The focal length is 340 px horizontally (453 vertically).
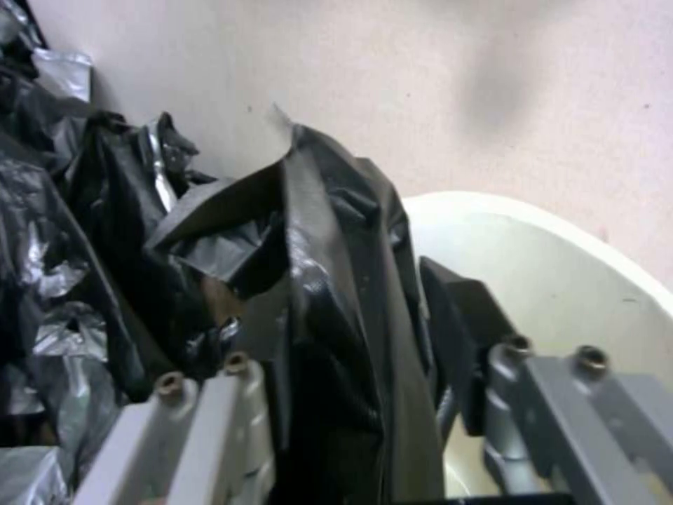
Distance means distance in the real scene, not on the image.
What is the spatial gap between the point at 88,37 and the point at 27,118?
0.606 ft

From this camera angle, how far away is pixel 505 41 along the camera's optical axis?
33.7cm

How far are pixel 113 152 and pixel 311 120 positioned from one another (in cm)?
24.5

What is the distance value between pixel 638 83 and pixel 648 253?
0.176 meters

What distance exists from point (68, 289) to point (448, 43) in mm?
422

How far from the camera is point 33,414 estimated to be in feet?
1.126

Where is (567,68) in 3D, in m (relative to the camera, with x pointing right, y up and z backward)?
(0.228, 0.138, -0.332)

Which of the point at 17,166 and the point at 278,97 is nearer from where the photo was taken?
the point at 17,166

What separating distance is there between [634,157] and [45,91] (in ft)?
2.136

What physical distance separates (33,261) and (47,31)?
0.369m

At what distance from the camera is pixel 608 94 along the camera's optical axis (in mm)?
332

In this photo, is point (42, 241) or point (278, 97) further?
point (278, 97)

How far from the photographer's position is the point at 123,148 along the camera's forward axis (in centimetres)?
41.6

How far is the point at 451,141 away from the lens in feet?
1.357

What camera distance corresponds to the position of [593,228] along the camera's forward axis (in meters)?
0.414

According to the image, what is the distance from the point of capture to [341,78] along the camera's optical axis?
41.5 cm

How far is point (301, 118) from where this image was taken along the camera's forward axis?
46.5 centimetres

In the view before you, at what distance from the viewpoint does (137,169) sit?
41.6 cm

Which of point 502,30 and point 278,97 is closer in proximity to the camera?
point 502,30

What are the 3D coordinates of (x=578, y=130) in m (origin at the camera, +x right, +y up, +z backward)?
(0.259, 0.100, -0.360)

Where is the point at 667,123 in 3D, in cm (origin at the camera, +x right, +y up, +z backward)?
(32.4, 9.6, -32.9)
